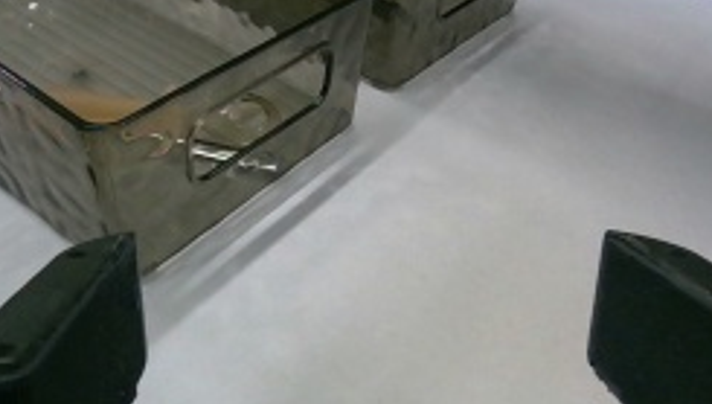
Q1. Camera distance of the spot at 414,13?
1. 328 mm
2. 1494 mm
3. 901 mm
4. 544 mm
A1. 1. 328 mm

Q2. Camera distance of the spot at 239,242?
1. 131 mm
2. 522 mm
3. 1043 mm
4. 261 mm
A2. 4. 261 mm

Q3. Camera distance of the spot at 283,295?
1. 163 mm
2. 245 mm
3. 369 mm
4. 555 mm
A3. 2. 245 mm

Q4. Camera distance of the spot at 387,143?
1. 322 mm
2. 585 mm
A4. 1. 322 mm

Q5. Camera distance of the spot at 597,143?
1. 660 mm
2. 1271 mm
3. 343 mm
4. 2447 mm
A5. 3. 343 mm

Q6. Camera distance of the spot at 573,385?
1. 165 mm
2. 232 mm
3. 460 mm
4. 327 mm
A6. 2. 232 mm

